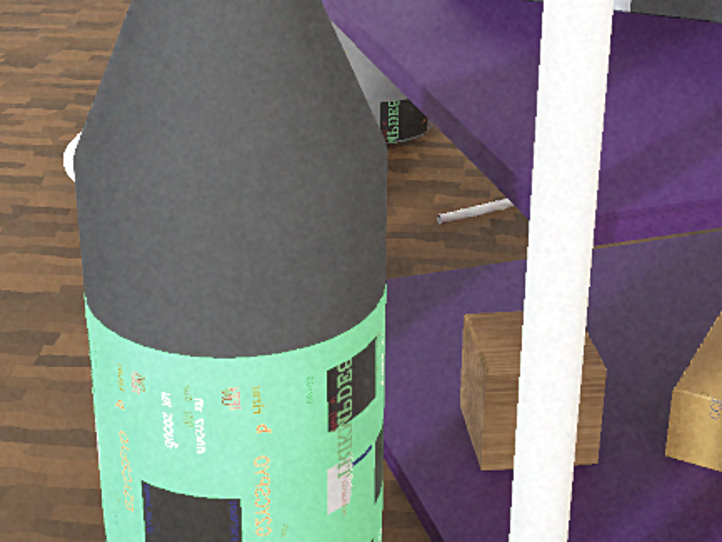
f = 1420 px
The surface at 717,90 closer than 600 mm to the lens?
Yep
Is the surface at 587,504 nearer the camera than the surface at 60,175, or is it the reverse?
The surface at 587,504
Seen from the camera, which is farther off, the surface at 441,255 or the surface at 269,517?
The surface at 441,255
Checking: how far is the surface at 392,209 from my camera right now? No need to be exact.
About 751 mm
